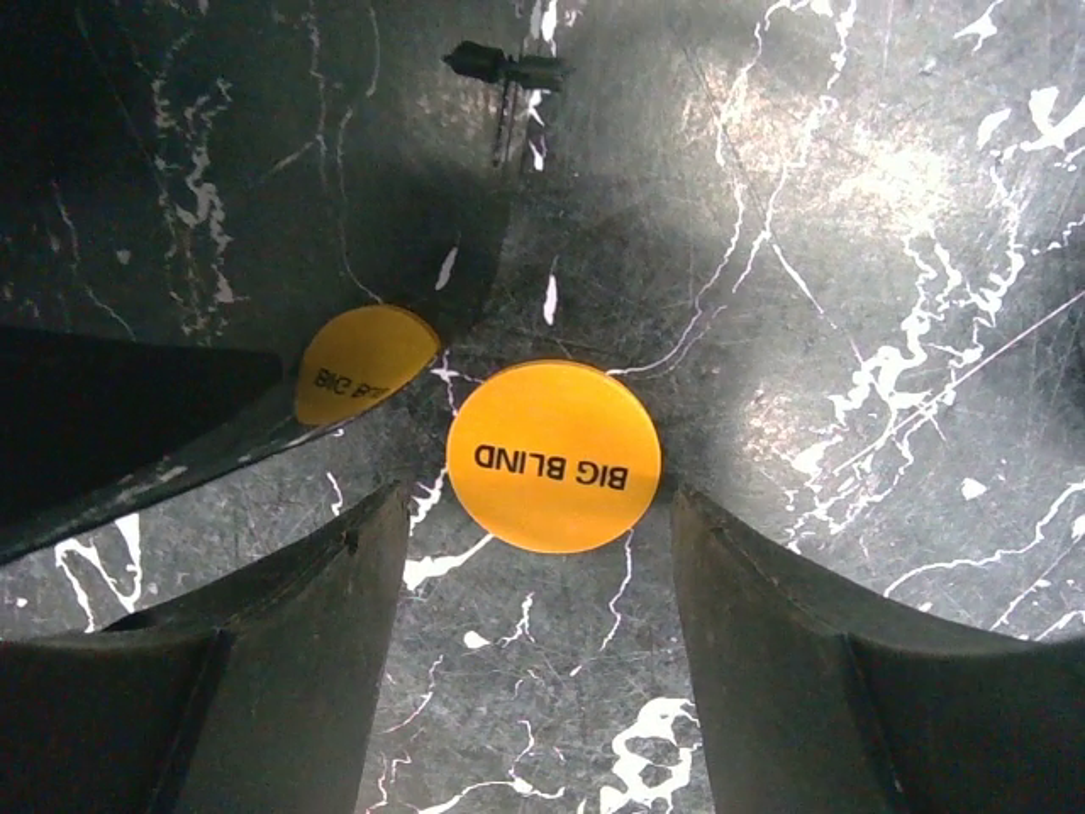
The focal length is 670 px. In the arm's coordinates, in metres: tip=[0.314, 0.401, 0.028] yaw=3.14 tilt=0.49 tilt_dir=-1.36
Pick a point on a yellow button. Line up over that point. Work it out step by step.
Yellow button: pixel (555, 458)
Going straight down, the gripper lands at: (538, 493)
Offset right in the image ≈ 0.004 m
Offset up in the image ≈ 0.009 m
Image right, in the arm's axes = (cos(yaw), sin(yaw)) = (cos(3.14), sin(3.14)) = (-1.000, 0.002)
Image up, in the arm's axes = (-sin(yaw), cos(yaw)) = (-0.002, -1.000)
Move = offset right * image right + offset up * image up = 0.004 * (-1.000, 0.002) + 0.009 * (-0.002, -1.000) = (-0.004, -0.009) m
Goal = tip + move = (0.314, 0.401) + (-0.004, -0.009) = (0.310, 0.392) m
Length of the move = sqrt((-0.004)^2 + (-0.009)^2) = 0.010 m
Already lined up (within 0.02 m)? 0.010 < 0.02, so yes
